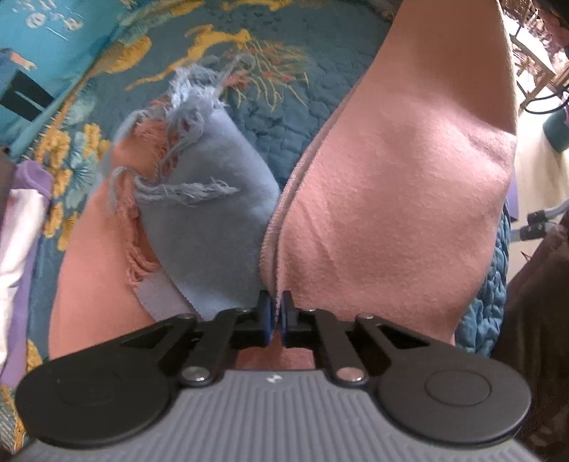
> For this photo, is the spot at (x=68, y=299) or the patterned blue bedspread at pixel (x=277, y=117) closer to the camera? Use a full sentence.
Weighing the spot at (x=68, y=299) against the patterned blue bedspread at pixel (x=277, y=117) for camera distance, the nearer is the spot at (x=68, y=299).
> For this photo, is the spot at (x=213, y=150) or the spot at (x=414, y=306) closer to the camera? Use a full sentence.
Weighing the spot at (x=213, y=150) against the spot at (x=414, y=306) for camera distance, the nearer is the spot at (x=414, y=306).
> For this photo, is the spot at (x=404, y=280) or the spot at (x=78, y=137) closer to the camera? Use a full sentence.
Weighing the spot at (x=404, y=280) against the spot at (x=78, y=137) for camera distance, the nearer is the spot at (x=404, y=280).
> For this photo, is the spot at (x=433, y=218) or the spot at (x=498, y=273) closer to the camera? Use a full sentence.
Weighing the spot at (x=433, y=218) against the spot at (x=498, y=273) for camera distance, the nearer is the spot at (x=433, y=218).
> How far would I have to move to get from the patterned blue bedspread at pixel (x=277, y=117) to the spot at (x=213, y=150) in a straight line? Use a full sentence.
The 3D distance between the patterned blue bedspread at pixel (x=277, y=117) and the spot at (x=213, y=150) comes to 0.085 metres.
